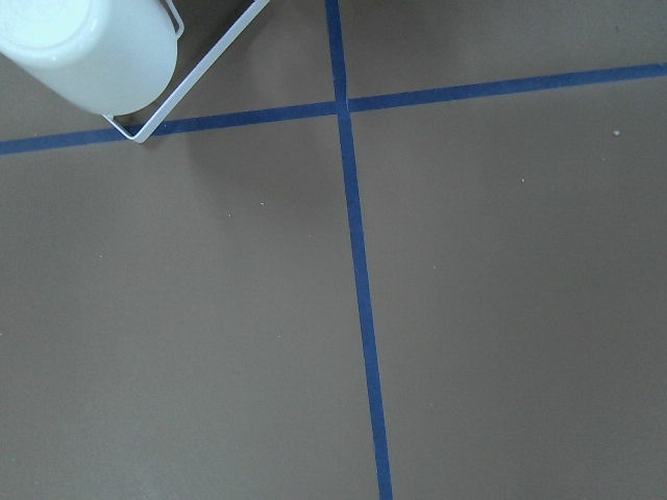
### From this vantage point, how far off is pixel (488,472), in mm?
Maybe 377 mm.

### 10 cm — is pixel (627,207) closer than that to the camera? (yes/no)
no

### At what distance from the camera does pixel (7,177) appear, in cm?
It's roughly 37.9 cm from the lens.

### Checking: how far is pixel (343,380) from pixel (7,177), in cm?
Close to 30.8 cm.

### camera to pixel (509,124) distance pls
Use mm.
368 mm.

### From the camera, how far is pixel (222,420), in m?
Approximately 0.381 m.

